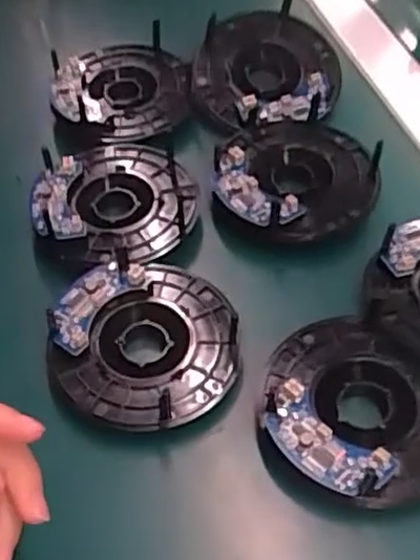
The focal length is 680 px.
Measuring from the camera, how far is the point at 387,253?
388mm

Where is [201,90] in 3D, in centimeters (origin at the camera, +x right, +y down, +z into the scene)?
(-0.8, -13.1, 49.2)

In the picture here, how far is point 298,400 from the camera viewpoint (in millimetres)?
329

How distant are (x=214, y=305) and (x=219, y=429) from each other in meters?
0.069

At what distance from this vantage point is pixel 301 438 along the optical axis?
1.042 feet

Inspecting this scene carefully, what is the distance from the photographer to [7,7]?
1.972ft

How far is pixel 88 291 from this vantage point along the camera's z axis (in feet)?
1.200

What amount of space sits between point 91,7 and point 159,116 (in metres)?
0.260

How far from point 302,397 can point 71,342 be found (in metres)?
0.121

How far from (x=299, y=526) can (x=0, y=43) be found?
1.626ft

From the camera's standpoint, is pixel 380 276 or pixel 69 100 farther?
pixel 69 100

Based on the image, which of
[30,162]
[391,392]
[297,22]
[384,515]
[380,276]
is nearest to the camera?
[384,515]

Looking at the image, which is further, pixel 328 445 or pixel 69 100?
pixel 69 100

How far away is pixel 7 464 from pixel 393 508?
6.99 inches

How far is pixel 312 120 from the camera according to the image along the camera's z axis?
0.475 m

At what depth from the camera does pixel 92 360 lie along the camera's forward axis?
35.3 centimetres

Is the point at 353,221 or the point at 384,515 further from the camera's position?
the point at 353,221

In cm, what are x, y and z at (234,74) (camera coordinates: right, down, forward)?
(1.6, -14.1, 49.5)

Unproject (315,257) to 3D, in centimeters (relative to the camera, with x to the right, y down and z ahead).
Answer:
(6.1, -1.2, 41.3)

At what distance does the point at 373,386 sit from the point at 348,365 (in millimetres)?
16

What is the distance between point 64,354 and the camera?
350 mm

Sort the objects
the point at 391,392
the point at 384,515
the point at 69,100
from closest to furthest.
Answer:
the point at 384,515 → the point at 391,392 → the point at 69,100

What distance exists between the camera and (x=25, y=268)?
69.6 cm
